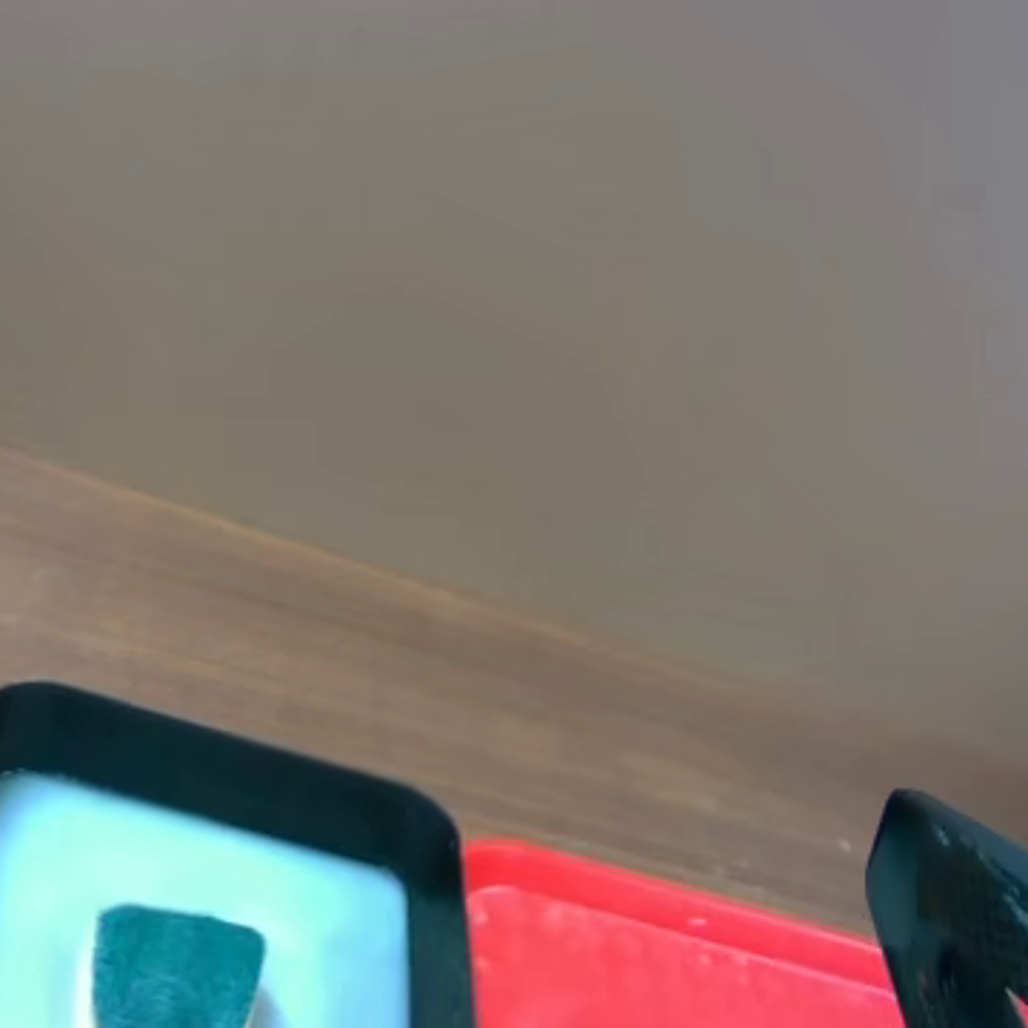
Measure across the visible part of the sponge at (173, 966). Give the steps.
Real size ≈ 4.9 cm
Endpoints: (92, 966), (258, 966)
Apparent size = 258 − 92 = 166 px
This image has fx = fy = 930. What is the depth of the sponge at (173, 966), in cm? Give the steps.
Distance from the camera = focal length × real size ÷ apparent size = 930 × 4.9 ÷ 166 = 27.5 cm
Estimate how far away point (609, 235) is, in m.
0.562
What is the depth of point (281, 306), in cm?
57.9
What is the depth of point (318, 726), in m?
0.460
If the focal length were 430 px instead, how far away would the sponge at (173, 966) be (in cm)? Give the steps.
Distance from the camera = focal length × real size ÷ apparent size = 430 × 4.9 ÷ 166 = 12.7 cm
